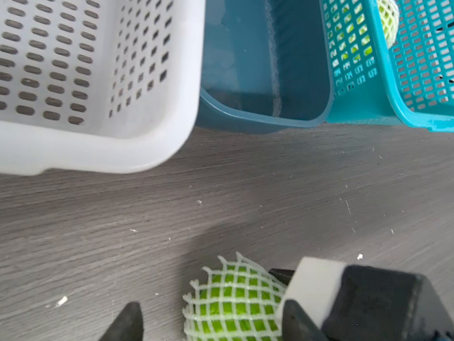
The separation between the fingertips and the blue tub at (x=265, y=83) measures 25 cm.
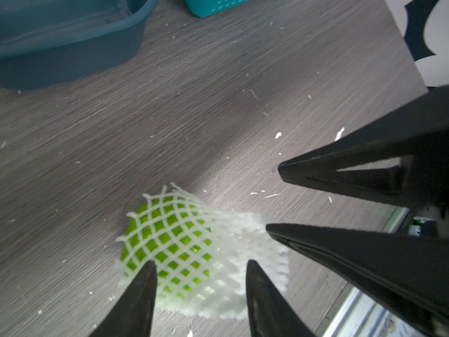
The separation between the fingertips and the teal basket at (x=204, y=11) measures 23 cm.
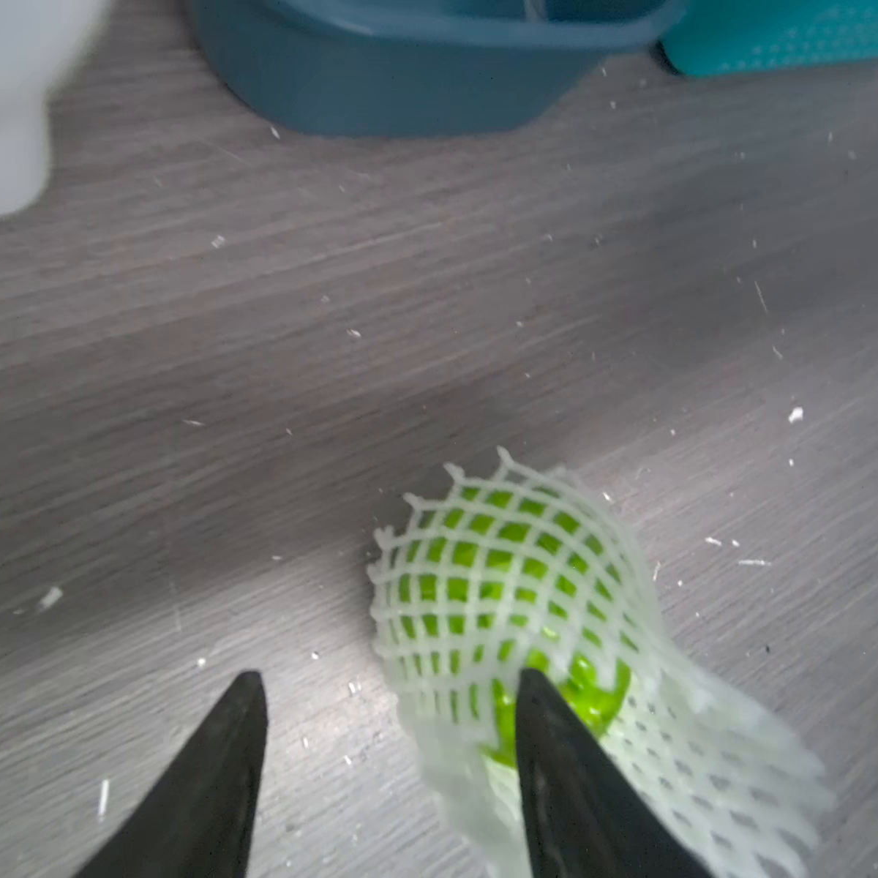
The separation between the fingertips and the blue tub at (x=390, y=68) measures 14 cm.
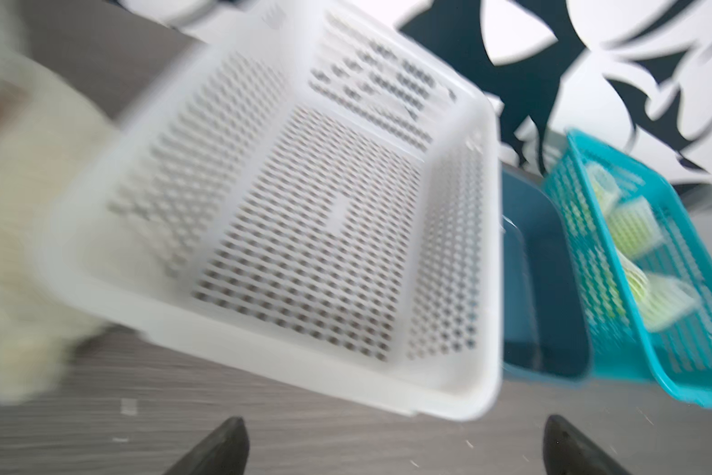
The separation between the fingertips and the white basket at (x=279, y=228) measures 24 cm.
